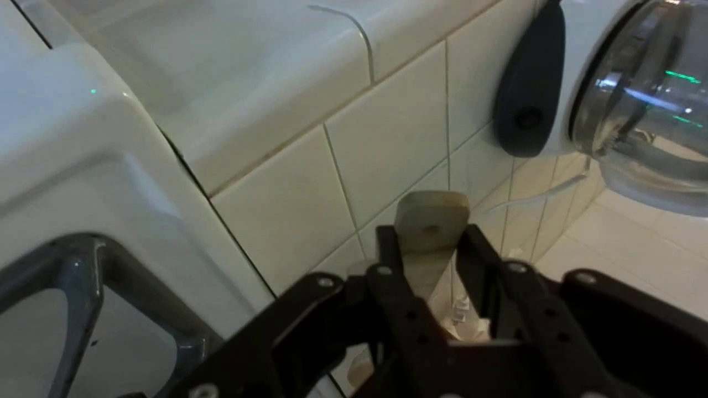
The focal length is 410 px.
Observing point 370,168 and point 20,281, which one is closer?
point 20,281

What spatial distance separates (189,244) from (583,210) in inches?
31.31

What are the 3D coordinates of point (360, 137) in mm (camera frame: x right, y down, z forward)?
(2, -44, 279)

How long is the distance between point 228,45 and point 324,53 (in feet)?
0.19

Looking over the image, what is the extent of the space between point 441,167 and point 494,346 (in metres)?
0.29

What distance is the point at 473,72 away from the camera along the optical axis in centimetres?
33.1

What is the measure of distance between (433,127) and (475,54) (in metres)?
0.07

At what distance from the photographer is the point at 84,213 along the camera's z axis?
0.600 ft

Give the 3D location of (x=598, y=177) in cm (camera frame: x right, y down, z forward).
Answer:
(45.7, -4.5, 76.8)

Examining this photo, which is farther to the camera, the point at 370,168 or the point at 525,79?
the point at 525,79

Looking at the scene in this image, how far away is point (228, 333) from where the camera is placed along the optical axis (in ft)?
0.97

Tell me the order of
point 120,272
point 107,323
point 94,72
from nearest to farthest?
1. point 94,72
2. point 120,272
3. point 107,323

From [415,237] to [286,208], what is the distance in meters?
0.13

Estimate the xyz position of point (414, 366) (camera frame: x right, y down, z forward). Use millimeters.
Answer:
(11, 32, 78)

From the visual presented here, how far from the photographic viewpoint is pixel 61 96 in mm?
161

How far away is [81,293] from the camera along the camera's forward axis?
18.3 cm

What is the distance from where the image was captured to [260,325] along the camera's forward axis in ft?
0.33

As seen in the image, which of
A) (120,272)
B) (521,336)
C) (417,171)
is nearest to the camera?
(521,336)

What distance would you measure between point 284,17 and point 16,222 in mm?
176

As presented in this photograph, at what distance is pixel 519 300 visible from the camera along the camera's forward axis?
10.4cm

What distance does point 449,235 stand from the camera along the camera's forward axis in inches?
6.33

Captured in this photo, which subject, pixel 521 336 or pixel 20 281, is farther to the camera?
pixel 20 281

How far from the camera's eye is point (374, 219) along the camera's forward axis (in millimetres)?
339
